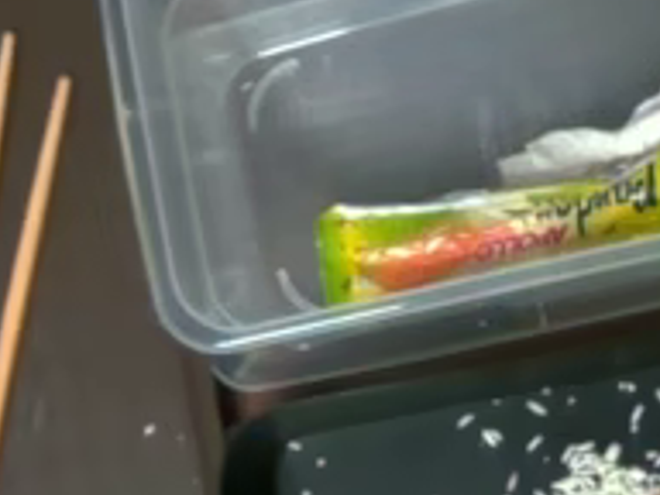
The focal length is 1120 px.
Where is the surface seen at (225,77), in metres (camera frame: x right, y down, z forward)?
(-0.038, -0.062, 0.414)

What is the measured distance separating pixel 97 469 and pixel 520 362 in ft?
0.519

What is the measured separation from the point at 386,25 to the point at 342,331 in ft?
0.456

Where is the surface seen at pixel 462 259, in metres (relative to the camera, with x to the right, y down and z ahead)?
(0.045, 0.004, 0.375)

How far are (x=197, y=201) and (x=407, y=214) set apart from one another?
7.2cm

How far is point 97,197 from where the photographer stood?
0.427m

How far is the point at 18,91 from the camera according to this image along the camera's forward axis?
442 mm

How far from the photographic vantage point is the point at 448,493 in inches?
15.15

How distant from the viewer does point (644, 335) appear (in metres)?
0.383

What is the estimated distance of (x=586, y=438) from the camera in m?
0.380

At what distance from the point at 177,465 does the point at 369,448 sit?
71mm

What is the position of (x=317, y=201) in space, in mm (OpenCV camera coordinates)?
(-4, -17, 412)

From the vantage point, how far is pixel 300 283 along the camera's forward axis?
407 mm

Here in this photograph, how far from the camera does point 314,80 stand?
0.421 meters

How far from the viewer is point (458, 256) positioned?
37.5cm

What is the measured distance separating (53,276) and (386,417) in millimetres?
137

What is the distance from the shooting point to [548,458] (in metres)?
0.381
